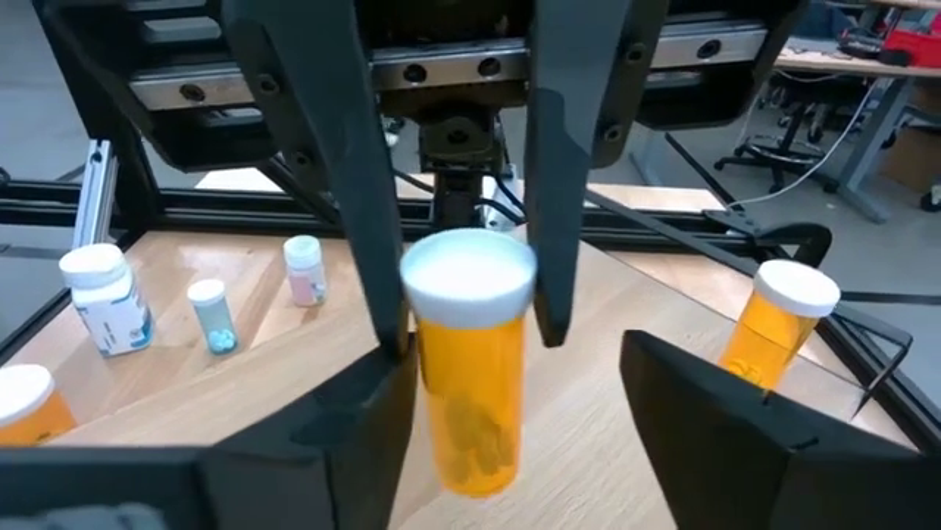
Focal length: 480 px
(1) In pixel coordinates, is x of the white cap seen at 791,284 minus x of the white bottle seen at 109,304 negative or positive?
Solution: Positive.
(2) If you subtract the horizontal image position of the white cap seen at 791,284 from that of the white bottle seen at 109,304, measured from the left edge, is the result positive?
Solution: No.
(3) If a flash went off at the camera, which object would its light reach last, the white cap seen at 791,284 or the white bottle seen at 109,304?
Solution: The white bottle.
